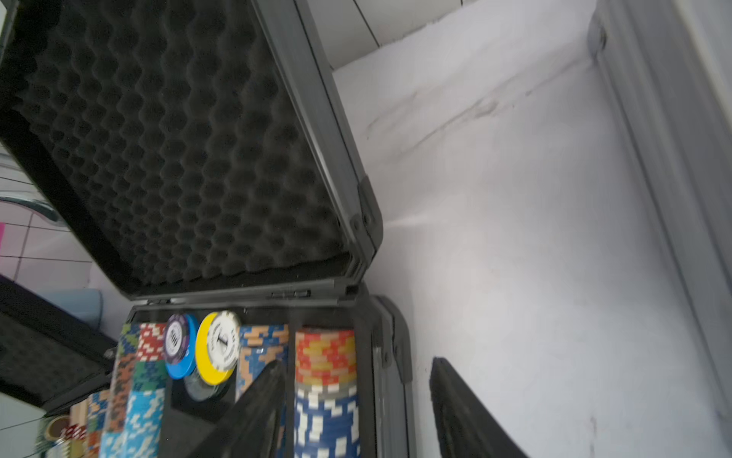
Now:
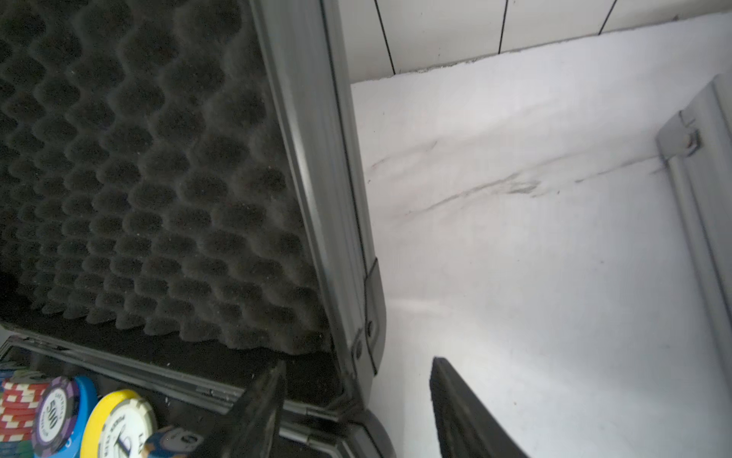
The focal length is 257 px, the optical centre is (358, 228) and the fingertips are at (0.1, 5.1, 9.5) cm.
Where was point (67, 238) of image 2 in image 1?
[163, 219]
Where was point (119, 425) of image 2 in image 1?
[217, 329]
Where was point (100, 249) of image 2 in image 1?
[186, 221]
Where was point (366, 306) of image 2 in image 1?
[361, 204]
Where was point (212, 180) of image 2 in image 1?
[252, 145]
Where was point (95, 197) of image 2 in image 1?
[180, 181]
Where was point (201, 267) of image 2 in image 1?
[253, 214]
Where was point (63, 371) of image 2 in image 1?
[174, 313]
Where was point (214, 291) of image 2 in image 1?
[264, 229]
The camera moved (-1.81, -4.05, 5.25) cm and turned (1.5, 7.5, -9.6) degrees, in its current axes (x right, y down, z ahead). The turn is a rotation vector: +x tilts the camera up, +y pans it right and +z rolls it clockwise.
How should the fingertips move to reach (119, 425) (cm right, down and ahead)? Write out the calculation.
Match in image 1: (217, 329)
Lens distortion: small
With the camera's turn undone = (217, 329) rotated by (-1.5, -7.5, 9.6) degrees = (150, 316)
Disparity in y = 316 - 425 = -109 px
Pixels from centre = 316 - 228 = 88 px
Depth = (focal length * move down - pixels from centre * move ahead) / disparity = (257 * (-4.05) - 88 * 5.25) / (-109) = (-1040.85 - 462) / (-109) = -1502.85 / (-109) = 13.8 cm
Right of the camera ~ -12.9 cm
Down from the camera ~ 9.9 cm
Offset = (right, down, depth) - fingertips = (-12.9, 9.9, 13.8) - (0.1, 5.1, 9.5) = (-13.0, 4.8, 4.3) cm
Between the fingers? no
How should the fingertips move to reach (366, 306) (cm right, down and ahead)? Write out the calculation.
Match in image 1: (361, 204)
Lens distortion: small, but non-square pixels can throw off triangulation
Estimated depth ~ 9.6 cm
Right of the camera ~ 0.3 cm
Down from the camera ~ 2.7 cm
Offset = (right, down, depth) - fingertips = (0.3, 2.7, 9.6) - (0.1, 5.1, 9.5) = (0.2, -2.4, 0.1) cm
Between the fingers? no
